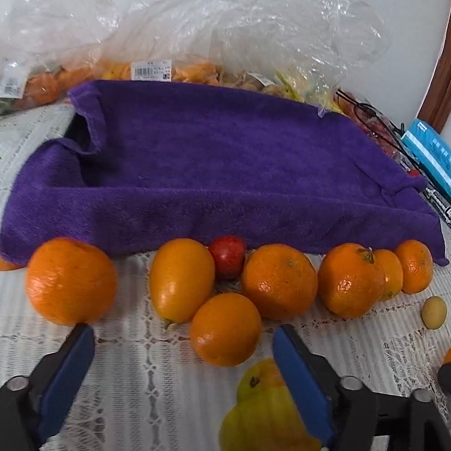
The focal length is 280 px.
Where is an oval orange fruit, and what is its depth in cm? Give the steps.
Position in the image: (182, 278)
Edges: (182, 238), (182, 323)
Size in pixels = 323 - 238 = 85 px
Real size ≈ 4.0 cm
Depth = focal length × real size / size in pixels = 280 × 4.0 / 85 = 13.2 cm
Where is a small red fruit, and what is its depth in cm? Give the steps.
Position in the image: (227, 256)
Edges: (224, 236), (236, 279)
Size in pixels = √((236 - 224)² + (279 - 236)²) = 45 px
Real size ≈ 2.4 cm
Depth = focal length × real size / size in pixels = 280 × 2.4 / 45 = 14.9 cm
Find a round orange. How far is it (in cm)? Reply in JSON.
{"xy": [226, 336], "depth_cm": 11.1}
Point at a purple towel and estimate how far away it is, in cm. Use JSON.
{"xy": [211, 176], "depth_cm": 21.0}
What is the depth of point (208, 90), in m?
0.274
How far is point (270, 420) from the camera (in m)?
0.108
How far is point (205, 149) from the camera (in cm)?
23.6
